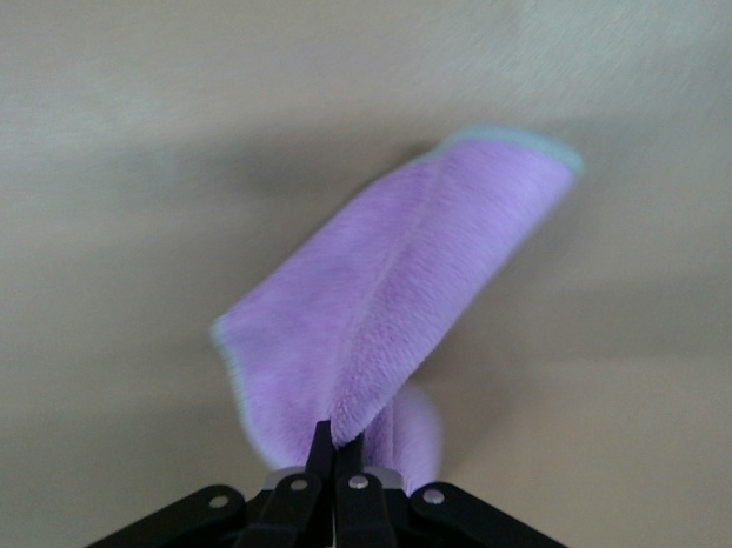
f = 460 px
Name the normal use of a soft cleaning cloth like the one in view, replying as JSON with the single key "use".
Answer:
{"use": "wiping and drying surfaces"}
How far does the towel @ (385, 307) lie from the point of view of this shot? I need it in millimeters.
Answer:
163 millimetres.
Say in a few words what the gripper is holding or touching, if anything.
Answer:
a purple cloth
whats closer to the camera pixel (537, 421) or pixel (413, 358)
Answer:
Pixel (413, 358).
Estimate how far pixel (420, 72) lies from the towel @ (385, 307) in the physical scene. I need it in millimeters.
Answer:
99 millimetres.
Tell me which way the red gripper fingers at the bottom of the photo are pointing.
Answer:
The gripper fingers are black, not red, and they point up into the photo.
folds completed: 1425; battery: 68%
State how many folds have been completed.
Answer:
1425 folds have been completed.
Using depth, how far is pixel (84, 518) from pixel (192, 140)? I need it in millimeters.
Answer:
267 millimetres.
